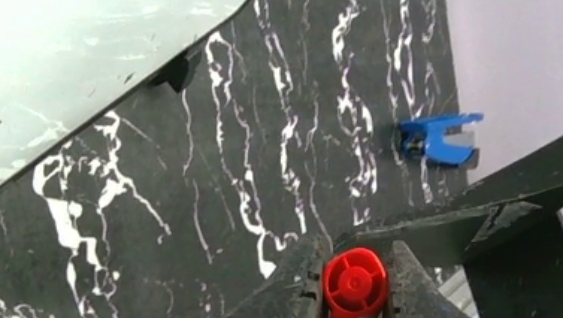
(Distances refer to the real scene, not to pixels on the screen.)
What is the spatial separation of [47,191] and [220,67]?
14.7cm

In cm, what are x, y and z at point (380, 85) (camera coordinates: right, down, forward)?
(9.3, -6.8, 59.9)

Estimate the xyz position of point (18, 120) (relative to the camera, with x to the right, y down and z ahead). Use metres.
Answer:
(-0.092, -0.014, 0.243)

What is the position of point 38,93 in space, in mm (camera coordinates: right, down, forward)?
(-85, -23, 241)

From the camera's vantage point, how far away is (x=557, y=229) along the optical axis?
238 mm

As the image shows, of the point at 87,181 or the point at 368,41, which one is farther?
the point at 368,41

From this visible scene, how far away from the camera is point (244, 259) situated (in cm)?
43.9

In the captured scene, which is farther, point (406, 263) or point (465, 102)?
point (465, 102)

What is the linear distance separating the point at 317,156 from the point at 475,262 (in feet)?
0.851

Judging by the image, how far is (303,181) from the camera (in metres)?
0.498

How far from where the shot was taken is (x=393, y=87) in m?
0.621

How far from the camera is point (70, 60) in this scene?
24.2cm

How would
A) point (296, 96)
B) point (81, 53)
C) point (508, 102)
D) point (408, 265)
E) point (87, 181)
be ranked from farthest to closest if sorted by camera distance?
point (508, 102), point (296, 96), point (87, 181), point (81, 53), point (408, 265)

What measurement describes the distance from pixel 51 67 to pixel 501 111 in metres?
0.611

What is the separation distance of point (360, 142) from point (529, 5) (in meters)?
0.295

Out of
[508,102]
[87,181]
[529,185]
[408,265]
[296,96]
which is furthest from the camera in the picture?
[508,102]

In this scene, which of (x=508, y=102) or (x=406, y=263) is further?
(x=508, y=102)

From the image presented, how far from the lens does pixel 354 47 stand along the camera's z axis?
567mm

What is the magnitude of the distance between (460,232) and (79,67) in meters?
0.156

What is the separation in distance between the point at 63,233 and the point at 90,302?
39 mm

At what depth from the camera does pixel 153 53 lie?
0.322 meters

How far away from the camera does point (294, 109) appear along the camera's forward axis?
49.4 cm

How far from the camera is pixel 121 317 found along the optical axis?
14.17 inches
